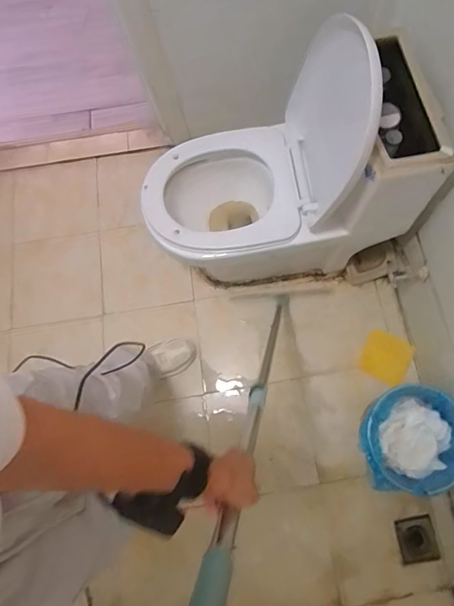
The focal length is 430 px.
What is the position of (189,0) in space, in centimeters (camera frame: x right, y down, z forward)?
(-11.0, -89.1, 120.0)

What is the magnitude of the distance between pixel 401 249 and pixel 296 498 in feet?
2.475

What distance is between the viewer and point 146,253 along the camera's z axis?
4.784ft

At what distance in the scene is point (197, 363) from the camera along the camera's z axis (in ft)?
4.428

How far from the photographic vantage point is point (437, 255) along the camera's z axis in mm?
1270

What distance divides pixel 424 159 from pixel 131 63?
1.258 m

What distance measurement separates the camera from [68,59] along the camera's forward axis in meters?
1.761

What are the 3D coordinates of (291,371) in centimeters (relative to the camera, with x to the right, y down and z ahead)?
(20.2, 20.9, 134.2)

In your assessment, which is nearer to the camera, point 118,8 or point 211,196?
point 211,196

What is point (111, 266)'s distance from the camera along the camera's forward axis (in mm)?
1464

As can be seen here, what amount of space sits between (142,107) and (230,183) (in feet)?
2.346

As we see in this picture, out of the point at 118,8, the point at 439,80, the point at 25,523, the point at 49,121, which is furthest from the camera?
the point at 49,121

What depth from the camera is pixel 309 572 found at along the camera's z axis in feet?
3.781

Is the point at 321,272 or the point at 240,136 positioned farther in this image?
the point at 321,272

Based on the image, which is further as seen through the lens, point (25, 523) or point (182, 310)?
point (182, 310)

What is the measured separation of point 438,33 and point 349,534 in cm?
130.6

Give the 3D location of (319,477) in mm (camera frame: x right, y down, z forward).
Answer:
(265, 486, 1235)

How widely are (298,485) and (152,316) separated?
0.664 meters

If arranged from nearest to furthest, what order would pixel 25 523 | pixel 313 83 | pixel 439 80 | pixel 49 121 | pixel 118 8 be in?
pixel 25 523 → pixel 313 83 → pixel 439 80 → pixel 118 8 → pixel 49 121

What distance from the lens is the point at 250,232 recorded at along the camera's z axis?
1.022m

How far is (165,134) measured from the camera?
1571mm

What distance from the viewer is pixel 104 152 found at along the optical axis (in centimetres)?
156.4

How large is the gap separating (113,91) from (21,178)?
0.495 m
